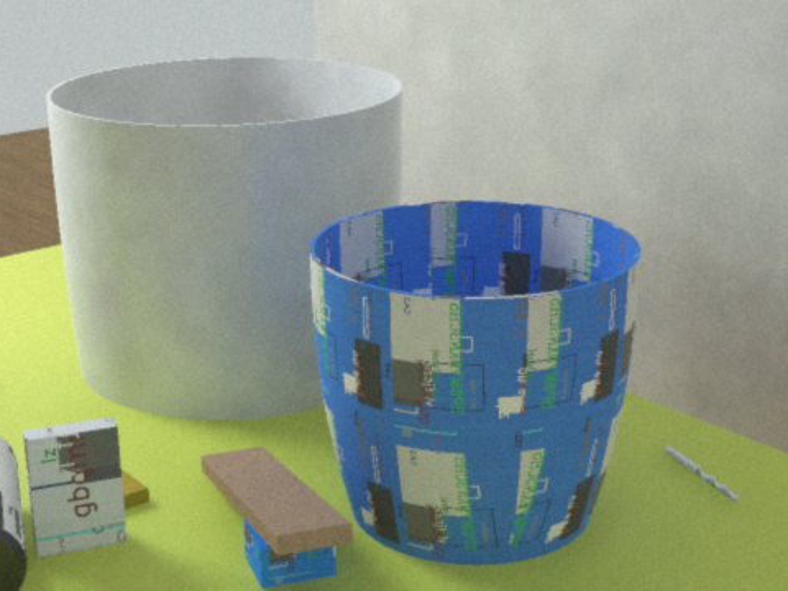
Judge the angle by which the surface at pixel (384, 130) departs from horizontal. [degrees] 90°
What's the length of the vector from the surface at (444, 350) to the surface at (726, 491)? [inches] 9.6 inches
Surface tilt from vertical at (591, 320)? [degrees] 1°
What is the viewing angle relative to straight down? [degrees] 71°
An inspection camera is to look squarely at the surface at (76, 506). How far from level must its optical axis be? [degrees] 0°
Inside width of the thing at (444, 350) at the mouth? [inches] 7.3 inches
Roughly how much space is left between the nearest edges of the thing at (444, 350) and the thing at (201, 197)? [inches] 3.1 inches
